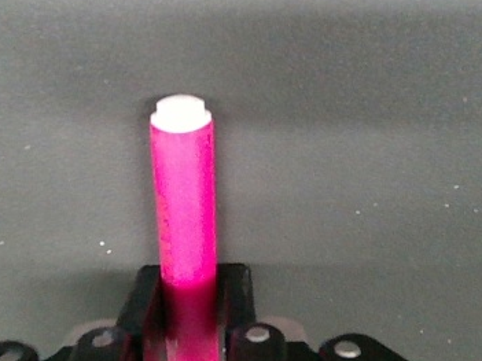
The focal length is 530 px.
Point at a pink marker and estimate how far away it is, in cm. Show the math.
Location: (183, 196)
Endpoints: (161, 270), (217, 268)
Span in the image = √((217 − 161)² + (270 − 268)²) = 56 px
Physical span ≈ 1.5 cm
Depth = focal length × physical span / span in the image = 530 × 1.5 / 56 = 14.2 cm
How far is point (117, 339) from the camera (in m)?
0.117
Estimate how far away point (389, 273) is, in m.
0.156
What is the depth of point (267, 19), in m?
0.131
